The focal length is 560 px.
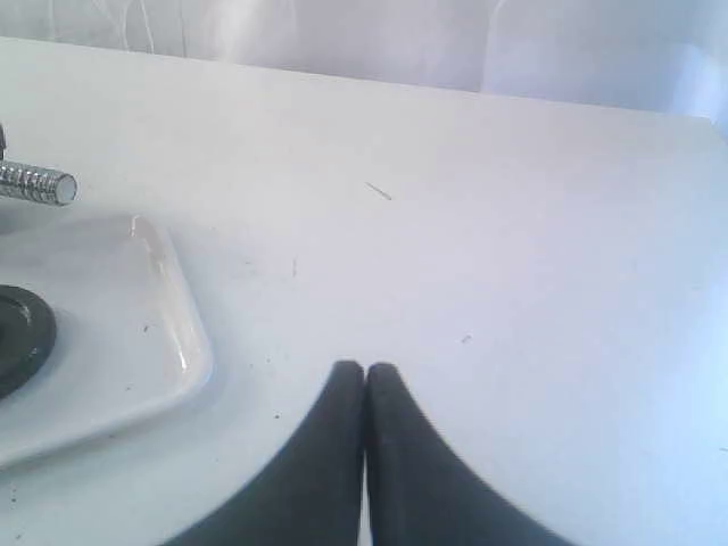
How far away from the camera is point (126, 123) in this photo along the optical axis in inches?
22.54

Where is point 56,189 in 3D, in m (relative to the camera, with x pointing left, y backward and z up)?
(0.187, -0.346, 0.036)

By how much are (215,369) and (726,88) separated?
58.3cm

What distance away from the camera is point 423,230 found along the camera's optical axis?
0.433 m

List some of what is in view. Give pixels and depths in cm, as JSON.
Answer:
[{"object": "black plate", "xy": [17, 334], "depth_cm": 31.5}, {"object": "tray", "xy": [126, 330], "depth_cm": 34.2}]

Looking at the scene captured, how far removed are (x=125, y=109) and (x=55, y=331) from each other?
1.117 feet

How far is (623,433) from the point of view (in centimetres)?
29.2

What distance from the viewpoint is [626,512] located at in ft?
0.848

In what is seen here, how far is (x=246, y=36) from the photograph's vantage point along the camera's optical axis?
69.0cm

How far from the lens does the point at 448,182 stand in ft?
1.613

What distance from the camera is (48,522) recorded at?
0.250 meters

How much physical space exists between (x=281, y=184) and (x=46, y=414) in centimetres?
25.4

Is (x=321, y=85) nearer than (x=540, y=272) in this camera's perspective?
No

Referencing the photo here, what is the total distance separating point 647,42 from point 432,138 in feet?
0.824

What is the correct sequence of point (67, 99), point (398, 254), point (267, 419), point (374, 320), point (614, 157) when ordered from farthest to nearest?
point (67, 99)
point (614, 157)
point (398, 254)
point (374, 320)
point (267, 419)

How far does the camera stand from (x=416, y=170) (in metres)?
0.507

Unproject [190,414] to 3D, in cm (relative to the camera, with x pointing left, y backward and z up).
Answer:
(9.0, -29.6, -8.7)

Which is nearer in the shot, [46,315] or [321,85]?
[46,315]
